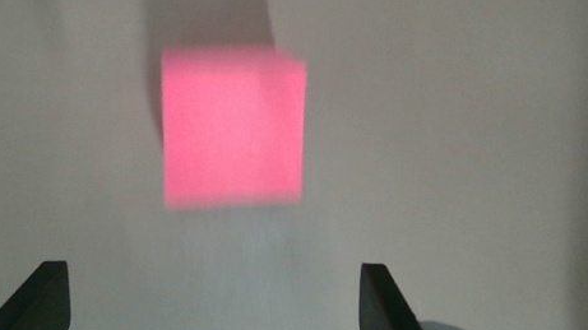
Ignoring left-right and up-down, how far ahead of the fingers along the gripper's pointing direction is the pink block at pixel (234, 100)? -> Roughly 49 mm.
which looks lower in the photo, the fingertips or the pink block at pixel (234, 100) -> The fingertips.
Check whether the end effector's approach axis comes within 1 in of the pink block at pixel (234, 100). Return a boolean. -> false
